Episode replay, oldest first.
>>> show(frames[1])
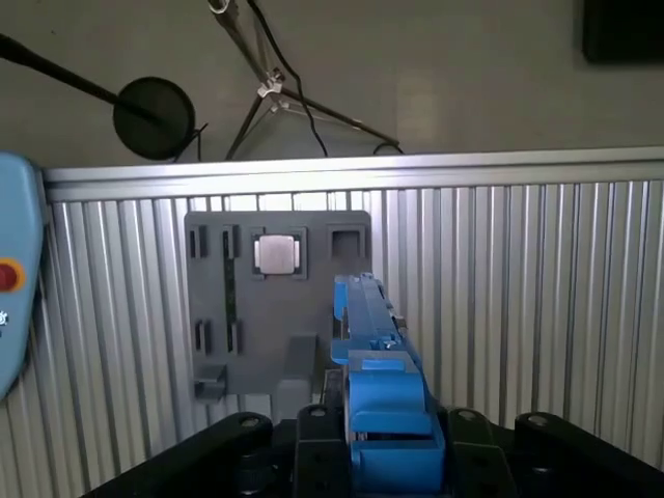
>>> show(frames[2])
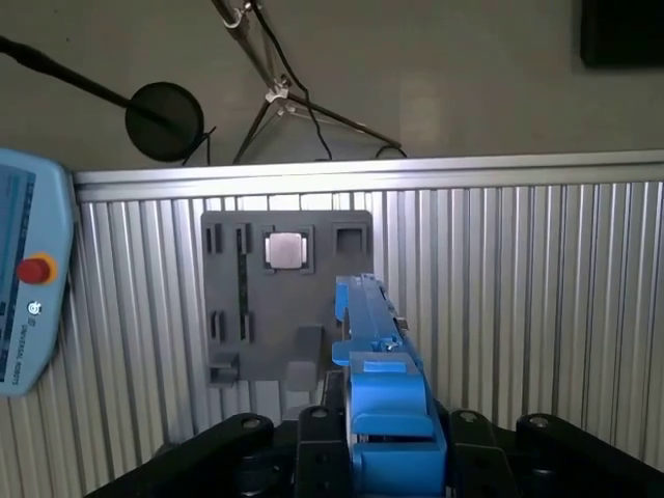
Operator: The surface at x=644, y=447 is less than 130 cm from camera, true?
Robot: Yes
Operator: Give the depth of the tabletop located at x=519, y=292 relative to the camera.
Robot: About 52.3 cm
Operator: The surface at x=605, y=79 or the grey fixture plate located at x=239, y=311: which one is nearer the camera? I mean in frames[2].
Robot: The grey fixture plate located at x=239, y=311
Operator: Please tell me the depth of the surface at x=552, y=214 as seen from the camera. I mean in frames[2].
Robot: About 51.4 cm
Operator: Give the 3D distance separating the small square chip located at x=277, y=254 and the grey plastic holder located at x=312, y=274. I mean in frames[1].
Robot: About 4.6 cm
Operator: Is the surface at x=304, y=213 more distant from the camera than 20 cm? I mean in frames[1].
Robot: Yes
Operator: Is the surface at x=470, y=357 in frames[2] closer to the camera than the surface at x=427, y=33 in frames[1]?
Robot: Yes
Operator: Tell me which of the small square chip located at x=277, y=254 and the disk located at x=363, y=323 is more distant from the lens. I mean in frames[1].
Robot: The small square chip
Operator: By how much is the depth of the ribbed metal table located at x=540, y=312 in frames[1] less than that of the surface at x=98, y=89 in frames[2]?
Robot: 41.5 cm
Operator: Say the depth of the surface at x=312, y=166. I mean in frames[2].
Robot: About 50.4 cm
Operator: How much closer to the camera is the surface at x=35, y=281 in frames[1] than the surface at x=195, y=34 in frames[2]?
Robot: 78.7 cm
